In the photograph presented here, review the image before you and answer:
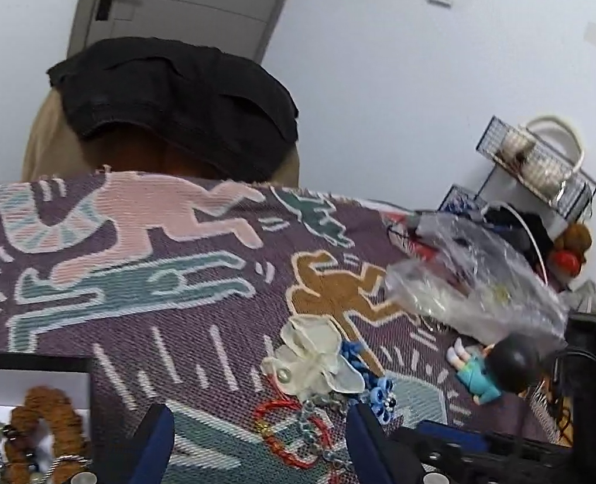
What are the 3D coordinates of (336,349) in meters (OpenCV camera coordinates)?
(0.034, 0.090, 0.295)

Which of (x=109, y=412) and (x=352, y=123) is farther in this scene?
(x=352, y=123)

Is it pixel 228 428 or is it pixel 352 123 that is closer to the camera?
pixel 228 428

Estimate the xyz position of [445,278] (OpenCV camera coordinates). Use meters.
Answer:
(0.196, 0.041, 0.449)

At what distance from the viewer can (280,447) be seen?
0.706ft

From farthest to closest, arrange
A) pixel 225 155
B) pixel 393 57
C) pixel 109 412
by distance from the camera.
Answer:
pixel 393 57 > pixel 225 155 > pixel 109 412

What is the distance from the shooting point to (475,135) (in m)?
0.87

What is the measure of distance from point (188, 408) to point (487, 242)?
1.441 ft

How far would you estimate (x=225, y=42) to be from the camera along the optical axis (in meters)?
1.47

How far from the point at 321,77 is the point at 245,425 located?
1350 millimetres

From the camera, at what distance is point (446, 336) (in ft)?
1.35

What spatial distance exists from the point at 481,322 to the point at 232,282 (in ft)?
0.91

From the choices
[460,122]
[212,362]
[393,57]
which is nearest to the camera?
[212,362]

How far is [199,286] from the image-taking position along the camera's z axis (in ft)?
1.03

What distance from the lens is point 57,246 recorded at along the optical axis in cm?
28.5

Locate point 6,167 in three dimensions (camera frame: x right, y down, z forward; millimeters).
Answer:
(-1265, -417, 1204)

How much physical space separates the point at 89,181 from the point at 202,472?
1.039 ft

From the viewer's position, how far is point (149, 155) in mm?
619

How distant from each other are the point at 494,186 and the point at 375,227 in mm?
479

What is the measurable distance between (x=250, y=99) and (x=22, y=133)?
4.000 feet

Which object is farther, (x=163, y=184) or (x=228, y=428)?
(x=163, y=184)

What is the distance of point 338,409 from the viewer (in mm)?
262

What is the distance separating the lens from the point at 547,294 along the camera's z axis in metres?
0.39
